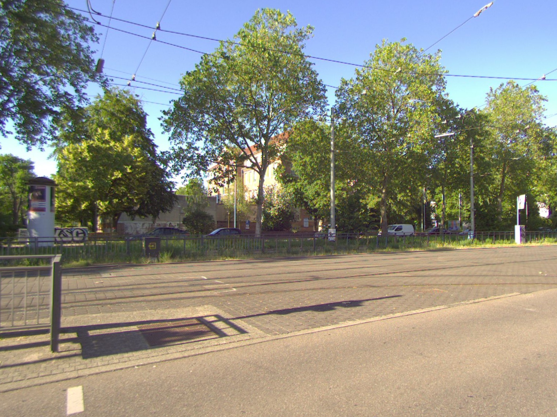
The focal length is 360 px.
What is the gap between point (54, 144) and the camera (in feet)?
136

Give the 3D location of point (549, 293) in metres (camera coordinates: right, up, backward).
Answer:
(5.36, -1.63, -7.11)

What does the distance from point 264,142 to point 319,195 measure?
71.9 feet

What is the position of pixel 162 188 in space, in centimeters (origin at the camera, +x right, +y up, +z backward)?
(-1379, 233, -4330)

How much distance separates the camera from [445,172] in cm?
4157

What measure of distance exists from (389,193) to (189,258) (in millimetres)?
43593

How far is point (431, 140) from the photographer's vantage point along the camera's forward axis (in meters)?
32.7

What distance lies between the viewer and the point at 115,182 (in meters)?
36.3

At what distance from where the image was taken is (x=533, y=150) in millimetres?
41637

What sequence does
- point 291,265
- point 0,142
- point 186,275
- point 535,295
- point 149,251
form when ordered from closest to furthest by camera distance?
point 535,295, point 186,275, point 291,265, point 149,251, point 0,142

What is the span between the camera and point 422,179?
3908 centimetres

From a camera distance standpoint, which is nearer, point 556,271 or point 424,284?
point 424,284

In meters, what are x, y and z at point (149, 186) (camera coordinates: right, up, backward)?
(-15.95, 2.65, -45.19)

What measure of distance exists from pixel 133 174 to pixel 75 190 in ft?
17.6

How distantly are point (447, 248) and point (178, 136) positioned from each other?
66.2 feet

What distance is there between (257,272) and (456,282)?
15.9 ft

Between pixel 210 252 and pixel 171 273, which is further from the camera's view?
pixel 210 252

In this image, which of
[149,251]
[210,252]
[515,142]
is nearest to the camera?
[149,251]

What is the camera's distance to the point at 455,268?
1053cm

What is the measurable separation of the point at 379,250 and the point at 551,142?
3664 cm

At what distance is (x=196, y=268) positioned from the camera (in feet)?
35.5

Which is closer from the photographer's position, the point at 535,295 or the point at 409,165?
the point at 535,295

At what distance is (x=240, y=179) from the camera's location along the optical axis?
7046 centimetres
